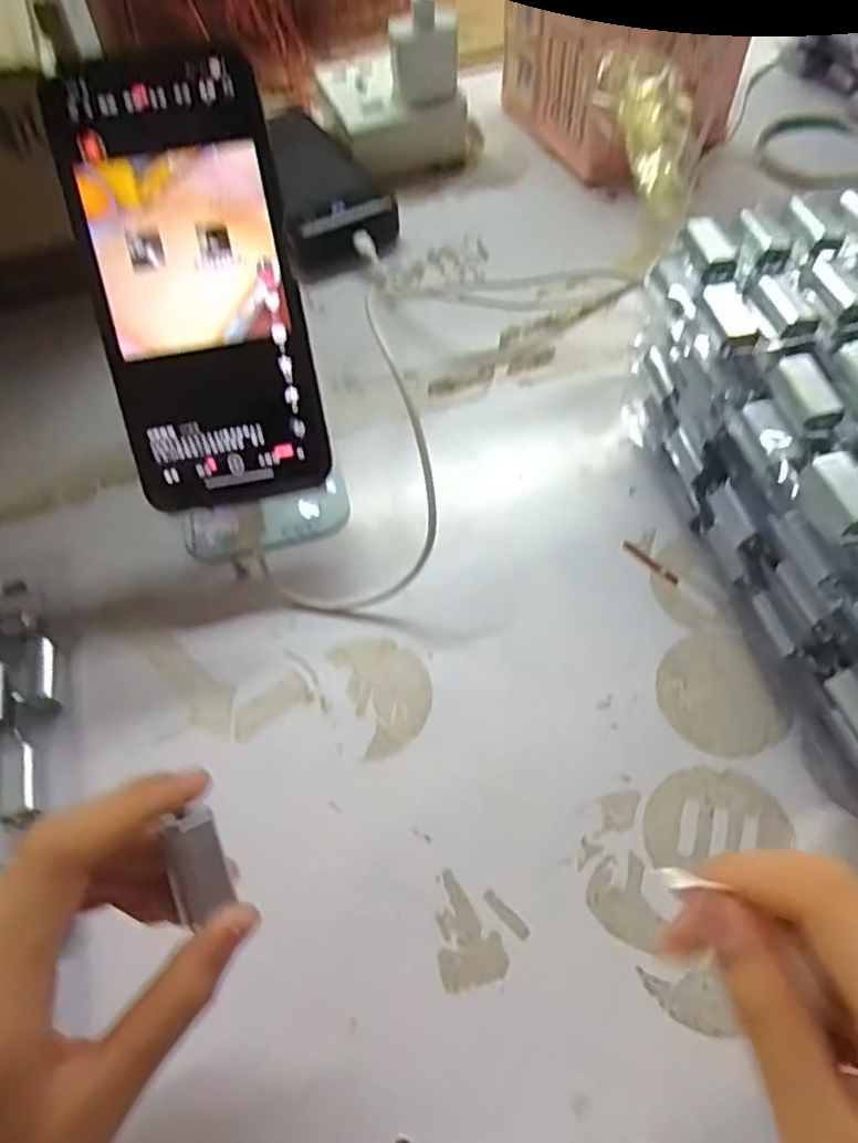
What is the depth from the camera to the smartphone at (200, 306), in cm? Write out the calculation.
Opposite edges: (138, 52), (236, 503)
Physical size parallel to the image plane ≈ 19.1 cm
Apparent size = √((236 - 138)² + (503 - 52)²) = 462 px
Focal length ≈ 720 px
Depth = focal length × physical size / apparent size = 720 × 19.1 / 462 = 29.8 cm
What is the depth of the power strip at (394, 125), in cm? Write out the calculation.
Opposite edges: (321, 115), (469, 115)
Physical size parallel to the image plane ≈ 10.7 cm
Apparent size = 469 - 321 = 148 px
Depth = focal length × physical size / apparent size = 720 × 10.7 / 148 = 52.1 cm
